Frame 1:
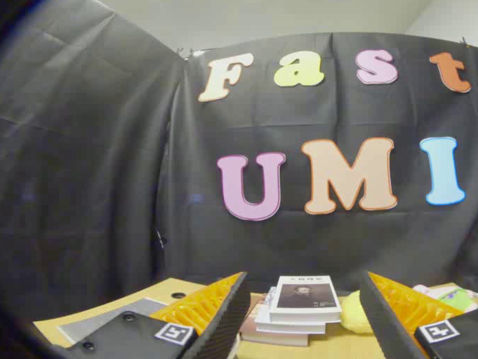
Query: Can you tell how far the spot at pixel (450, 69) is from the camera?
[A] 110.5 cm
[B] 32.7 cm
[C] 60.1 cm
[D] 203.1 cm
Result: C
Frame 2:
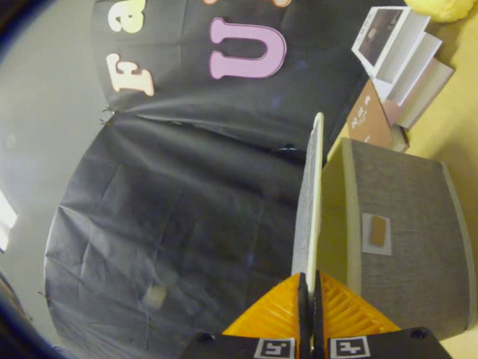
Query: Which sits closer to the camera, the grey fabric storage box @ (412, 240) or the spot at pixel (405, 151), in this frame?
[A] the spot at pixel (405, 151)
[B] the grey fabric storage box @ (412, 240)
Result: B
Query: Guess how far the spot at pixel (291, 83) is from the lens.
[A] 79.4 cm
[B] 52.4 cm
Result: A
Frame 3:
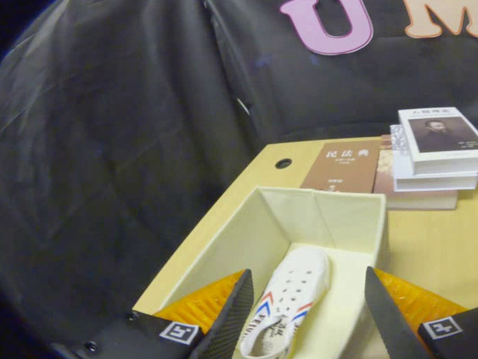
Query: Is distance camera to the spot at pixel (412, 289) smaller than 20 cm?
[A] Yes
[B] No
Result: A
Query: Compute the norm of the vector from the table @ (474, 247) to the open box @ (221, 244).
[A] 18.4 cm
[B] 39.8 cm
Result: B
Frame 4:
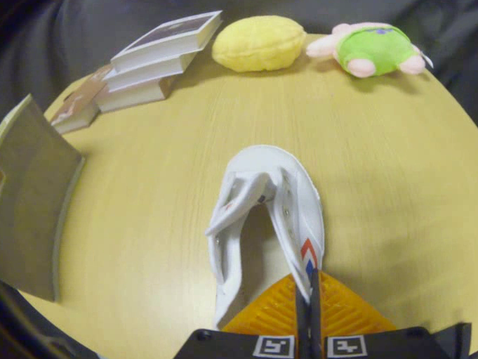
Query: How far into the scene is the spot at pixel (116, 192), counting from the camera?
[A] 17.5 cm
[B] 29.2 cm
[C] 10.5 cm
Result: B
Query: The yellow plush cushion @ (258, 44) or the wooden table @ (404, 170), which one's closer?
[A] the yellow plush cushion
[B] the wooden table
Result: B
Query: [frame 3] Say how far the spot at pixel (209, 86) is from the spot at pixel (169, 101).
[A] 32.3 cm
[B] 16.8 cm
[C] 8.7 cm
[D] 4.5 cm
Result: B
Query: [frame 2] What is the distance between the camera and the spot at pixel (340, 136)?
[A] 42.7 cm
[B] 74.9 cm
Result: B
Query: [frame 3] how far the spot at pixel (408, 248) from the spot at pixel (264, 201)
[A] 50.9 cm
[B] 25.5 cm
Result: B
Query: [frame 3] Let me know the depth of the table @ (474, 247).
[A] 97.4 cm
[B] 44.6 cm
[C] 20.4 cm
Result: C
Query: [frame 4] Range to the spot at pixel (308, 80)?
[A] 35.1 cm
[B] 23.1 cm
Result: A
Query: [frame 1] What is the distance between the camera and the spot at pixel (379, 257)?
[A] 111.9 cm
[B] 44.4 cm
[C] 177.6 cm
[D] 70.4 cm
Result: D
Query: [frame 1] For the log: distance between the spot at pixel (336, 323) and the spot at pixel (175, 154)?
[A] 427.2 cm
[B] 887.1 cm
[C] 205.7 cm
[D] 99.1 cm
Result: D
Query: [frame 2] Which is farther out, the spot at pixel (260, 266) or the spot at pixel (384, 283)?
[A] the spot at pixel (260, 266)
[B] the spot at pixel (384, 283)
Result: A
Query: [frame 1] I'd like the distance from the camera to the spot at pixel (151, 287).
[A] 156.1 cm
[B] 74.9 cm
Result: B
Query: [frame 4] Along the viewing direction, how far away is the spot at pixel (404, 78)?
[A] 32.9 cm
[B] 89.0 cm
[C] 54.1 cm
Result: A
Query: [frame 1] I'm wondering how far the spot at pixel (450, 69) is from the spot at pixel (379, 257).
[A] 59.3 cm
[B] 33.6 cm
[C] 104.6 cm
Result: C
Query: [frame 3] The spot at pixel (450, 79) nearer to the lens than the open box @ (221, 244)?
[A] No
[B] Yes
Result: A
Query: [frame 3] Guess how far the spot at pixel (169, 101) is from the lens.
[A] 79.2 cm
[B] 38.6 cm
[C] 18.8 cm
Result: A
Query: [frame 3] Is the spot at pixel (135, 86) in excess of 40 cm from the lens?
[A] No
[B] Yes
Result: B
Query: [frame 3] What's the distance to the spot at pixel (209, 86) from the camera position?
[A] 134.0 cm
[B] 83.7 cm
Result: B
